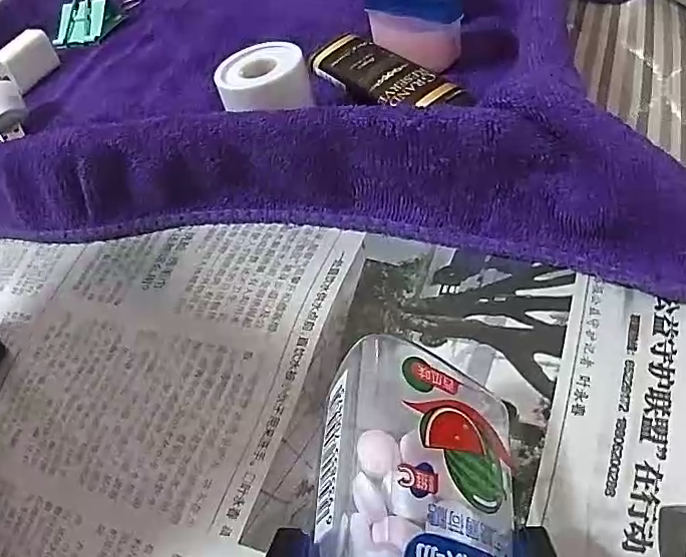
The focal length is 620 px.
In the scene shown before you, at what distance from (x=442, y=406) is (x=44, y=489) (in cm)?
10.9

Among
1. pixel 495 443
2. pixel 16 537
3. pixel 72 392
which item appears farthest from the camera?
pixel 72 392

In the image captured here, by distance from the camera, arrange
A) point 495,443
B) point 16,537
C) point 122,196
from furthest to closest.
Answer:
1. point 122,196
2. point 16,537
3. point 495,443

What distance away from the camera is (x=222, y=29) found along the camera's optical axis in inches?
10.79

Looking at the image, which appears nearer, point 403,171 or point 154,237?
point 403,171

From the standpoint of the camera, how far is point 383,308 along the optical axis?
15.6cm

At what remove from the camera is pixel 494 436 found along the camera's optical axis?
0.11 m

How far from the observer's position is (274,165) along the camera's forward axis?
0.543ft

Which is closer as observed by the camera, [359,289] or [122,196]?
[359,289]

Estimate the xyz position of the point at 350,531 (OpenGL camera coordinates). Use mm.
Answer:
(1, -41, -94)

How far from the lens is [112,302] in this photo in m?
0.18

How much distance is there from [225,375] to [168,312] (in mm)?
30

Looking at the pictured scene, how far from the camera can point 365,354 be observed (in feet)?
0.37

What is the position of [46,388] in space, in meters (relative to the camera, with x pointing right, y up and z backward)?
(-0.088, -0.029, -0.165)

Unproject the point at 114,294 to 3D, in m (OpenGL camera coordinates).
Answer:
(-0.071, -0.003, -0.183)

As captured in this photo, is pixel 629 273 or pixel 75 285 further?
pixel 75 285

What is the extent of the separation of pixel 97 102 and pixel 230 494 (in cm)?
20.0

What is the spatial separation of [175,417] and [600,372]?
4.13 inches

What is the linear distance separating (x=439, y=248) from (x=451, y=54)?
84 millimetres

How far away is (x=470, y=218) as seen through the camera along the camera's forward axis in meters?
0.16

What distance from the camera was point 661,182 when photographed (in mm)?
131

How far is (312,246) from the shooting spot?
17.7cm

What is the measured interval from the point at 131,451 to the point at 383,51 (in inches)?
6.07
